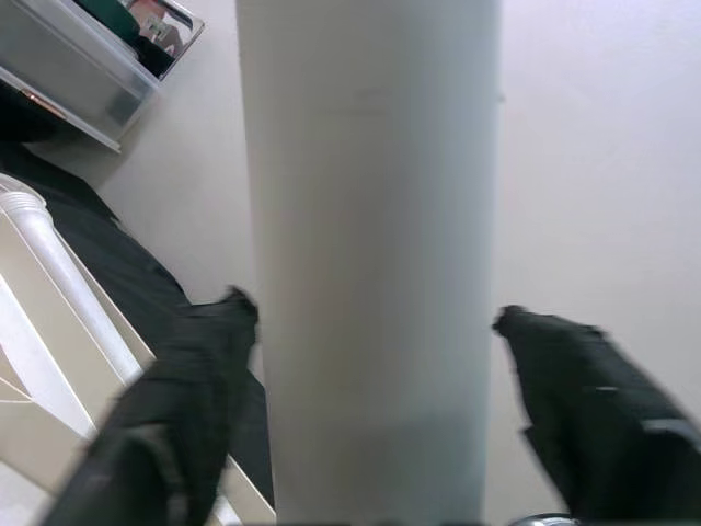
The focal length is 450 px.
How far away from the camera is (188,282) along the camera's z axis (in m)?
0.743

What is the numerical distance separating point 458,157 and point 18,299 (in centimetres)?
37.8

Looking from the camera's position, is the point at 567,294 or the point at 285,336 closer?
the point at 285,336

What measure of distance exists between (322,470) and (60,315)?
0.355 metres

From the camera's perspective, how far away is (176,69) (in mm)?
844

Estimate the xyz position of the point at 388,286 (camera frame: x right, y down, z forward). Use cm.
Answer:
(0.5, 0.4, 7.6)

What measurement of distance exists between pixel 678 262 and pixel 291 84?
595mm

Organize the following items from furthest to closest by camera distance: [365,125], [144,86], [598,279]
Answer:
[144,86], [598,279], [365,125]

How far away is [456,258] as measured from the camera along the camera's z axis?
7.9 centimetres

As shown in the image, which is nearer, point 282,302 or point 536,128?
point 282,302

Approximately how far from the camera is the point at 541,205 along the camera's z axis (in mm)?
588

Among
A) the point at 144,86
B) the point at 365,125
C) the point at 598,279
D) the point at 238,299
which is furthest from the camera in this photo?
the point at 144,86

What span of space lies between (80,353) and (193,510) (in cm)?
31.5

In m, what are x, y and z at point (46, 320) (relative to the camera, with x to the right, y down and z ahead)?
(-0.232, 0.042, 0.336)

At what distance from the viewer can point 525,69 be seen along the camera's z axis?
62.8 cm

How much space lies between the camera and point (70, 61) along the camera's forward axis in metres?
0.693

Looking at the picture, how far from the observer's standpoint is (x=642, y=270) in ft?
1.756

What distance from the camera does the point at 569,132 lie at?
59.4 centimetres

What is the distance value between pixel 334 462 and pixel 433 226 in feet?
0.155

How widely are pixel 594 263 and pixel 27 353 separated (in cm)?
57.3

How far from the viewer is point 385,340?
0.254 ft

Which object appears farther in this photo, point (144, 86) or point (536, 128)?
point (144, 86)

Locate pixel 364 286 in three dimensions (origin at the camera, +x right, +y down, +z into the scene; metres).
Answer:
(0.001, 0.004, 0.076)
